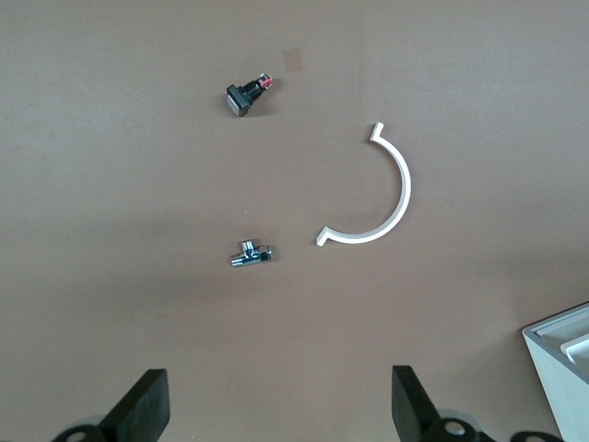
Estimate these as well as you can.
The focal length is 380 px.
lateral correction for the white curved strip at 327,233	Right.
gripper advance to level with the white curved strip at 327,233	40 cm.
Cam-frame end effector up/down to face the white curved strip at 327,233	Up.
